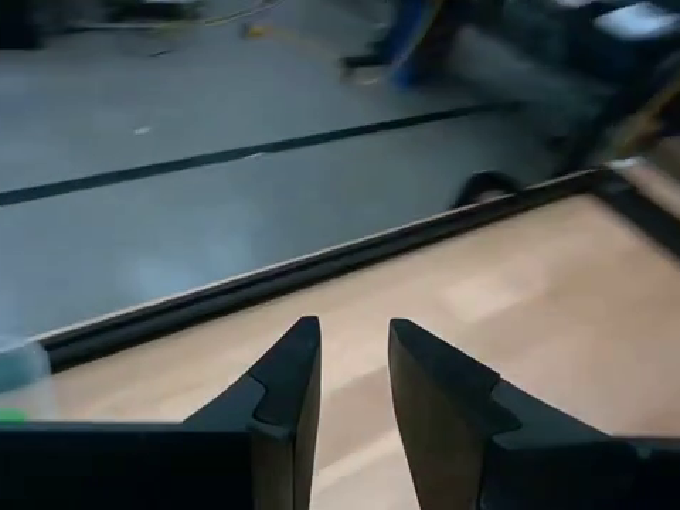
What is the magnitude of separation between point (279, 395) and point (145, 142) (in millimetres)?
2206

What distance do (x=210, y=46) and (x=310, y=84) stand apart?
706 mm

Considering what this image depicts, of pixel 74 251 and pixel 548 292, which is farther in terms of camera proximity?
pixel 74 251

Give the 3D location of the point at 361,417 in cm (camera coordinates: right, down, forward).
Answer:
(1.6, 12.5, 35.6)

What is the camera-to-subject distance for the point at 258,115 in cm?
239.5

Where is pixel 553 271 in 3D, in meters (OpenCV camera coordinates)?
(0.239, 0.018, 0.537)

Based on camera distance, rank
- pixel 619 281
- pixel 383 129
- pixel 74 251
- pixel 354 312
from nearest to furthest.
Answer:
pixel 354 312, pixel 619 281, pixel 74 251, pixel 383 129

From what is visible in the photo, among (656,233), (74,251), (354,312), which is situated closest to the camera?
(354,312)

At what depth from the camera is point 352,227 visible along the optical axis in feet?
6.356

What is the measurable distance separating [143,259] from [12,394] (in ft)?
4.417

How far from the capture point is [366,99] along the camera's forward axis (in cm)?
279.7

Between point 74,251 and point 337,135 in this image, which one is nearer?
point 74,251

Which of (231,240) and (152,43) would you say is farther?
(152,43)

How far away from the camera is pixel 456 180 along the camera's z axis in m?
2.383

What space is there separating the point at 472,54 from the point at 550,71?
25.68 inches

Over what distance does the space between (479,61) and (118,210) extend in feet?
9.919

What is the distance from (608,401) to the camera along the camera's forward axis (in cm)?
42.4

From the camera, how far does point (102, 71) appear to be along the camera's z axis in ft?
7.755

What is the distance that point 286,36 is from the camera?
3.215 metres

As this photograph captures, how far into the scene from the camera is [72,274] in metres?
1.449

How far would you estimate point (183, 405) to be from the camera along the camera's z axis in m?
0.326

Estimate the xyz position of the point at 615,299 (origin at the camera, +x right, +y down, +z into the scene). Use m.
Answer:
(0.300, 0.049, 0.527)

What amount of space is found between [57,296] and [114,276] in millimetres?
181
